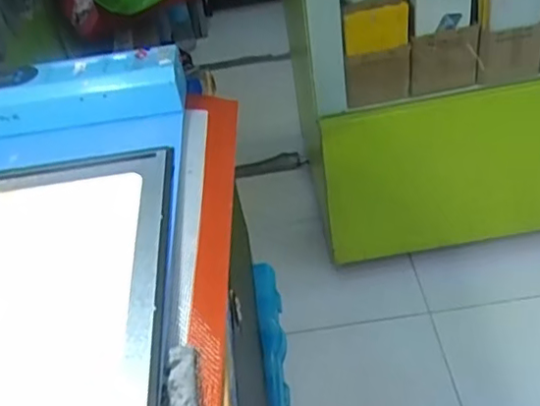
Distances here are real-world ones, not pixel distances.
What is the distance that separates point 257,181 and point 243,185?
0.139ft

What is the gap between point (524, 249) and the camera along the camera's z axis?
4.530 ft

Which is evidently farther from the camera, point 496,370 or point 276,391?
point 496,370

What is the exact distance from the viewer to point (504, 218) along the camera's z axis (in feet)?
4.525

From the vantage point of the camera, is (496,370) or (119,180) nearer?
(119,180)

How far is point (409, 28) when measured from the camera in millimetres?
1009

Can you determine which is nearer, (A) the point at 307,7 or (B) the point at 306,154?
(A) the point at 307,7

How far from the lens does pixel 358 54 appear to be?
3.412 feet

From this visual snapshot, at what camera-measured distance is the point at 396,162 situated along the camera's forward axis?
4.013 ft

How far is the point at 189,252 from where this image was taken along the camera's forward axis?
1.425 ft

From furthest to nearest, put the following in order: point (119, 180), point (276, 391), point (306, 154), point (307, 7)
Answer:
point (306, 154)
point (307, 7)
point (276, 391)
point (119, 180)

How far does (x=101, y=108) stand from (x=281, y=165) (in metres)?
1.179

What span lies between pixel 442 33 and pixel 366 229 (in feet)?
1.538

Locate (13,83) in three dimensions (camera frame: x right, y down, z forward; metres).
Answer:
(-0.227, -0.106, 0.543)

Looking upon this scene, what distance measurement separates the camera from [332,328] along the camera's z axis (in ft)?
4.352

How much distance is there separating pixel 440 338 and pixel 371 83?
0.599 meters

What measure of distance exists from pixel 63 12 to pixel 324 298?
86.7 cm

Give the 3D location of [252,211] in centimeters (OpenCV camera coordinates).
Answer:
(-4.2, 2.2, 149.0)

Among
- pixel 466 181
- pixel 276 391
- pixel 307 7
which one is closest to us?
pixel 276 391

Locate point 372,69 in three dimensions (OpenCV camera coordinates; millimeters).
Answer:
(181, -235, 1082)

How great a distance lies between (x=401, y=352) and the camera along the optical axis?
1358 millimetres

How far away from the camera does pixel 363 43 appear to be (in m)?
1.013

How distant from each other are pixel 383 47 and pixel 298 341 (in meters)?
0.659
